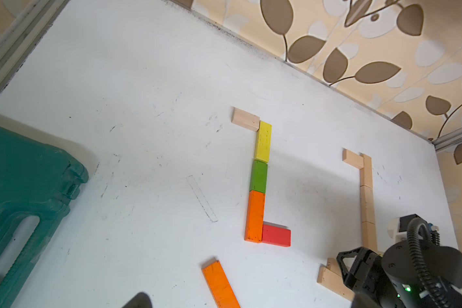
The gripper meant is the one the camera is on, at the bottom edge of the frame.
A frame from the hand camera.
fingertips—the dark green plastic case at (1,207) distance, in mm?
About 305 mm from the dark green plastic case at (1,207).
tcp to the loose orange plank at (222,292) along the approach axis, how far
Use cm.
Around 17.0 cm to go.
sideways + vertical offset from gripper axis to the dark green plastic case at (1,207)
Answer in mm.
The alignment correction needed for the dark green plastic case at (1,207) in the gripper's frame is 270 mm left and 40 mm down.
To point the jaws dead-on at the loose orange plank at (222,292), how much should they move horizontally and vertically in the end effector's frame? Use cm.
To center the loose orange plank at (222,292) on the tool axis, the gripper moves 4.7 cm left and 21.2 cm down.
